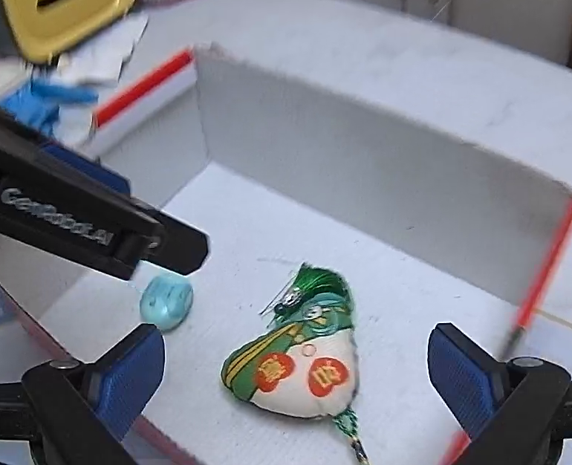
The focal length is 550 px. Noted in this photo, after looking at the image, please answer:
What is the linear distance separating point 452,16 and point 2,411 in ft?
4.418

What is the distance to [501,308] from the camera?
0.338 metres

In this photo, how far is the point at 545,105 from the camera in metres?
0.475

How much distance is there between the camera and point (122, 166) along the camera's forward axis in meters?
0.372

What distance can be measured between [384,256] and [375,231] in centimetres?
2.0

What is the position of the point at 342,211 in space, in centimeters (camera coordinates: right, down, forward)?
(4.1, -1.5, 39.4)

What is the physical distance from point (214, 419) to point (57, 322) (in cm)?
13.2

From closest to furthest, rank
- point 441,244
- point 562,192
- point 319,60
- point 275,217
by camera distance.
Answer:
point 562,192 → point 441,244 → point 275,217 → point 319,60

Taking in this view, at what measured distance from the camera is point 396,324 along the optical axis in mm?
341

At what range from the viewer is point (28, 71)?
1.745 feet

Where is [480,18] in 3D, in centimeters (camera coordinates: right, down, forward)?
(46.2, -50.4, 118.7)

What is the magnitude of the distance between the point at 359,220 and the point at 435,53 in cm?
25.7

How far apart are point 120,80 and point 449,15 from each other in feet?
3.087

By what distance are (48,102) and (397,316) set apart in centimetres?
39.2

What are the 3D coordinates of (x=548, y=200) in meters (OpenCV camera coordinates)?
(0.146, -0.016, 0.282)

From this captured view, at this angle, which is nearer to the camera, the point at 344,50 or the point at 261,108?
the point at 261,108

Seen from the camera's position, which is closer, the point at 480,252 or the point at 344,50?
the point at 480,252

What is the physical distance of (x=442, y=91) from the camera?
0.499 meters

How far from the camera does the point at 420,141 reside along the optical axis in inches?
12.56

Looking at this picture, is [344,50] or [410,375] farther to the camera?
[344,50]

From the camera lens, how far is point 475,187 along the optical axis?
314 millimetres

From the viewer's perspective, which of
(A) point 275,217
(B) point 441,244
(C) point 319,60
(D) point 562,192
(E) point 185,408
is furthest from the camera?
(C) point 319,60

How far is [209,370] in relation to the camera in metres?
0.328
